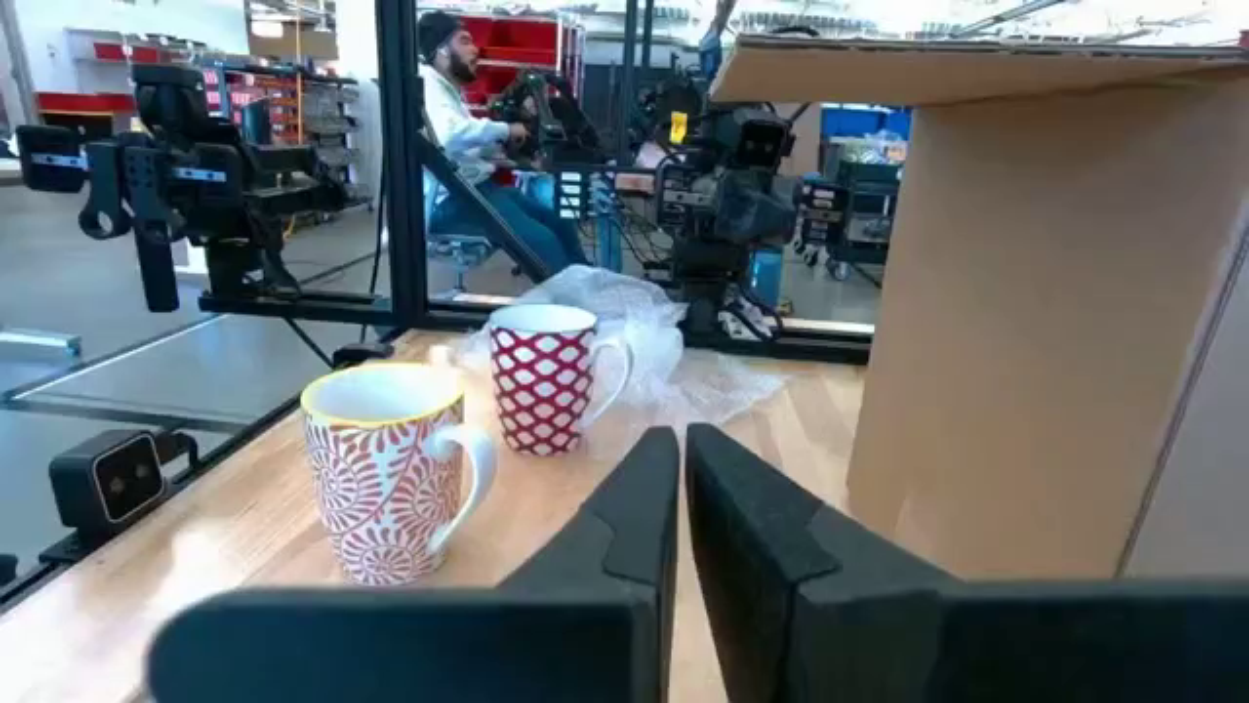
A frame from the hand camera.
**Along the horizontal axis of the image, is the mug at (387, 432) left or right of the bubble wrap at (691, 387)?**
Left

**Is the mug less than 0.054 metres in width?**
No

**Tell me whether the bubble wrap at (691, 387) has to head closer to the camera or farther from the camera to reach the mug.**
Closer

